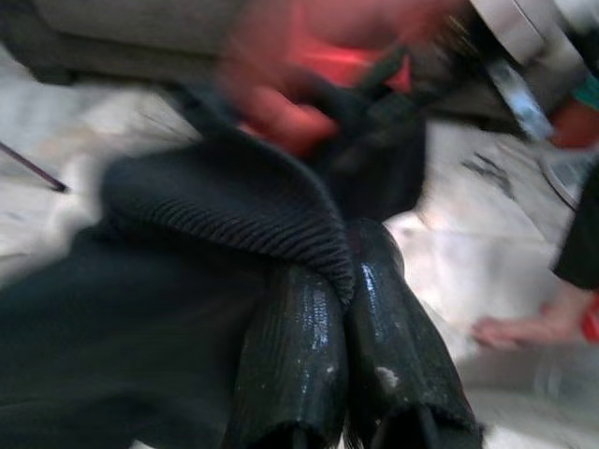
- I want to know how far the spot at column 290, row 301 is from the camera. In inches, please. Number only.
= 2.5
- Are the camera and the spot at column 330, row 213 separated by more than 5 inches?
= nope
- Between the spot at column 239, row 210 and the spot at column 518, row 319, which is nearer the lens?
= spot at column 239, row 210
